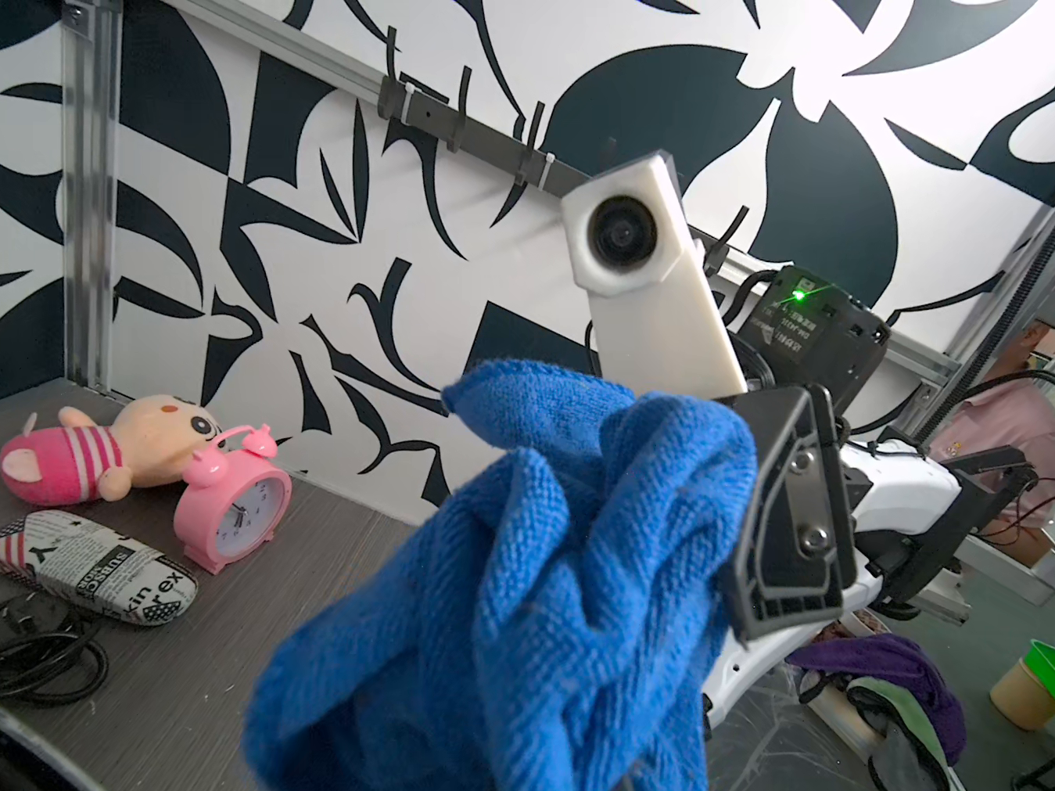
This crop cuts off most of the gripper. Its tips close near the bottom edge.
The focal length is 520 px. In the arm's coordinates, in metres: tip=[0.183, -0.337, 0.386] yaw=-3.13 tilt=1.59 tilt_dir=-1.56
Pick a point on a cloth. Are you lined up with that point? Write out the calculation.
Cloth: pixel (516, 620)
Spot straight below the gripper: (549, 749)
Offset right in the image ~ -0.017 m
Offset up in the image ~ -0.011 m, ignoring height (the point only appears above the landing spot because of the viewpoint)
Image right, in the arm's axes = (cos(yaw), sin(yaw)) = (cos(-3.13), sin(-3.13)) = (-1.000, -0.012)
Image up, in the arm's axes = (-sin(yaw), cos(yaw)) = (0.012, -1.000)
Move = offset right * image right + offset up * image up = -0.017 * (-1.000, -0.012) + (-0.011) * (0.012, -1.000) = (0.017, 0.011) m
Goal = tip + move = (0.183, -0.337) + (0.017, 0.011) = (0.200, -0.326) m
Length of the move = sqrt(0.017**2 + 0.011**2) = 0.02025 m
Lined up (within 0.02 m)? 0.02025 >= 0.02, so no
